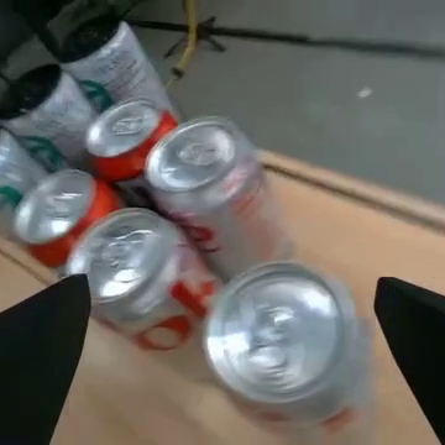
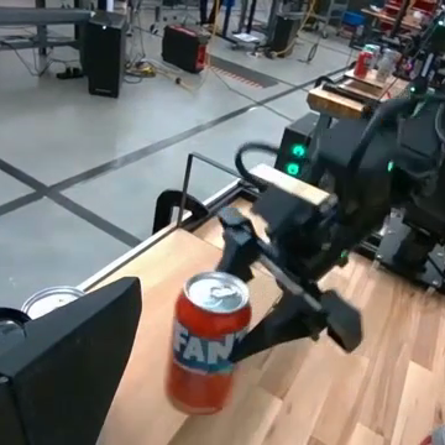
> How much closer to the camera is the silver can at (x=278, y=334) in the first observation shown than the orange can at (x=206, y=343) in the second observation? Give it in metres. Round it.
0.17 m
